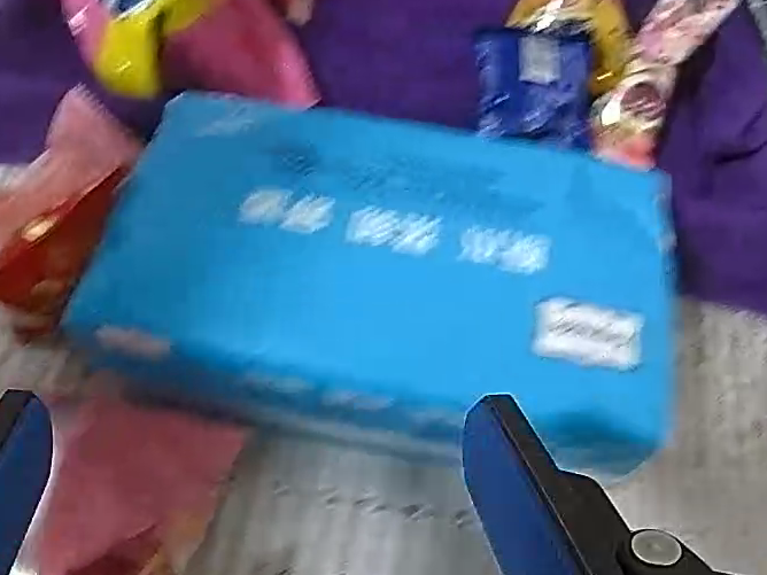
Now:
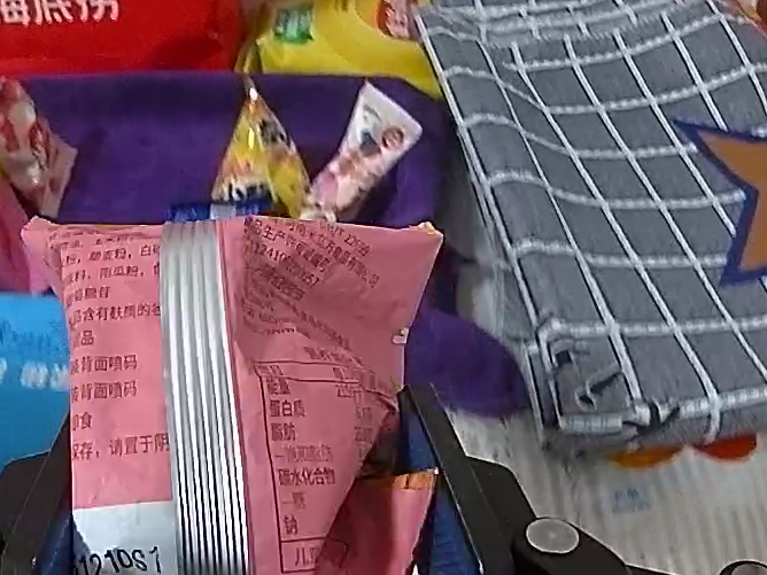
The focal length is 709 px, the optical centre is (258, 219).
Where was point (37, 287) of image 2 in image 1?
[306, 106]
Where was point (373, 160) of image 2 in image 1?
[700, 17]
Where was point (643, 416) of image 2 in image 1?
out of view
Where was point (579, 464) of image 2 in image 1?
out of view
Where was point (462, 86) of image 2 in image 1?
out of view
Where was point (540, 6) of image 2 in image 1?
out of view
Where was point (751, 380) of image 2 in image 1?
out of view
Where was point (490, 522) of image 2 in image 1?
on the gripper
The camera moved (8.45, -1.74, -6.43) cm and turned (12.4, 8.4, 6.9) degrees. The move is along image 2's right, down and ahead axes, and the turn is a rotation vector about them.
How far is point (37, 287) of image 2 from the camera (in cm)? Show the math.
Same point in image 1: (306, 106)
Lens distortion: too large to triangulate
Depth: about 35.1 cm
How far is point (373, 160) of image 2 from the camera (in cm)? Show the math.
Same point in image 1: (700, 17)
Lens distortion: too large to triangulate
Depth: about 36.4 cm
